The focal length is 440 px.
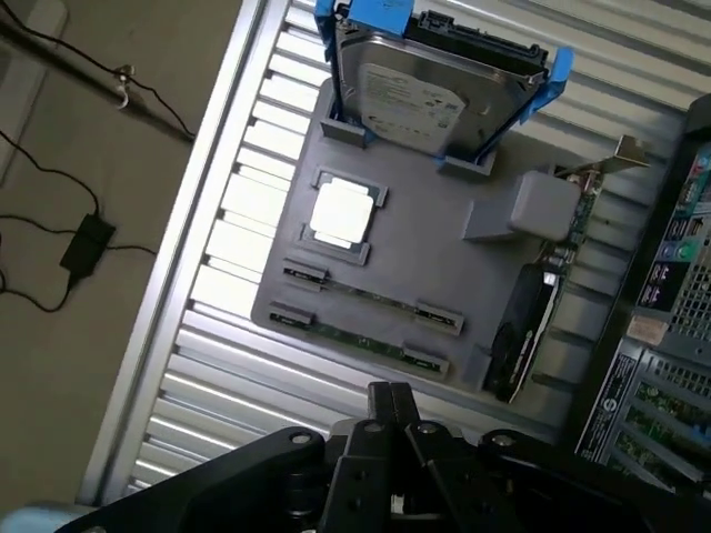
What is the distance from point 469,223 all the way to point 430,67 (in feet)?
0.511

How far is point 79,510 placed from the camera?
1.112 ft

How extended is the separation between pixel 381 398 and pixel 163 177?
122.7 centimetres

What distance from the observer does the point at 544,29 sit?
348 millimetres

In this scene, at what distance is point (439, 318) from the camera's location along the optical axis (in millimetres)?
329

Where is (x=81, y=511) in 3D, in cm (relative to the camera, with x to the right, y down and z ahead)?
(-21.3, 18.8, 33.8)

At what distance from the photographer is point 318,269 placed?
1.101 feet

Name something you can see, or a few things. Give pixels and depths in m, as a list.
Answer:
- power brick (84, 243): 1.204 m
- square processor chip (341, 214): 0.334 m
- grey holder (432, 254): 0.346 m

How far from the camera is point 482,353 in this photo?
32.7 centimetres

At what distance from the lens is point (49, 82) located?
3.961ft

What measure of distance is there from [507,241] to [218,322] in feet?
0.798

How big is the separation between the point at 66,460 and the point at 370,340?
1.331 m

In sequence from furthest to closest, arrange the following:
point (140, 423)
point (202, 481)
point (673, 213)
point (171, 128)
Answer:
1. point (171, 128)
2. point (140, 423)
3. point (673, 213)
4. point (202, 481)

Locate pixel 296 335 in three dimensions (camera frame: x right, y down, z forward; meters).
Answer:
(-0.047, 0.052, 0.355)

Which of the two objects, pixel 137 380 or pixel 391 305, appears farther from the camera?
pixel 137 380

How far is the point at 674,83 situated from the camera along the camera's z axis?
34.6 cm

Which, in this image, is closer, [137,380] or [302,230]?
[302,230]

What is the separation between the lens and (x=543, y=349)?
0.359m
